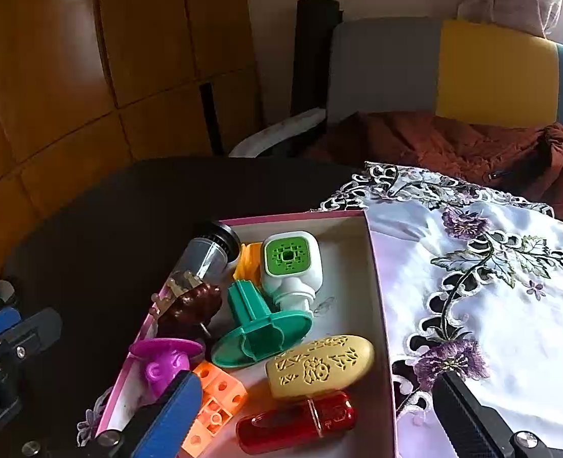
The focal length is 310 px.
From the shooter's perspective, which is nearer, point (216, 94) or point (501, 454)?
point (501, 454)

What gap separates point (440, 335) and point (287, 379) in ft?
0.421

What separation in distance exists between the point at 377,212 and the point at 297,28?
1.058 metres

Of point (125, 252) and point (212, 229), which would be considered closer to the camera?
point (212, 229)

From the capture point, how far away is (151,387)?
0.593ft

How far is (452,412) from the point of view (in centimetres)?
7.6

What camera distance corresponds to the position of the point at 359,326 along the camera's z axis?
9.03 inches

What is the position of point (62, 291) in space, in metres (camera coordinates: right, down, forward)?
(-0.319, 0.071, 0.363)

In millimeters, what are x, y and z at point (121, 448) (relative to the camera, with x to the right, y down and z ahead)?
(-45, 54, 59)

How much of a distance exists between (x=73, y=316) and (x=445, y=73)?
3.389ft

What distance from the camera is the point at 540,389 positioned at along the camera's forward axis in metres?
0.148

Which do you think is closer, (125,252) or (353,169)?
(125,252)

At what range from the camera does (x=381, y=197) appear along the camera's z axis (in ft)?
1.321

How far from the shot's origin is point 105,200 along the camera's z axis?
2.043ft

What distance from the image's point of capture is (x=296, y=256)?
0.823ft

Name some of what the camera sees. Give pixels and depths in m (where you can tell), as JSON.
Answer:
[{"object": "red translucent capsule", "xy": [296, 424], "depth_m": 0.149}, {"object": "green-and-white block", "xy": [291, 261], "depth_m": 0.248}, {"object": "dark-capped clear tube", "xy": [208, 248]}, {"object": "pink-rimmed box", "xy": [383, 337], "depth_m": 0.189}, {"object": "teal stand", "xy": [264, 332], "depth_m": 0.207}, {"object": "embroidered white cloth", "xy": [547, 337], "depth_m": 0.184}]

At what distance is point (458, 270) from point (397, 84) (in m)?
0.795

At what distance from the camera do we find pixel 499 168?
53.4cm
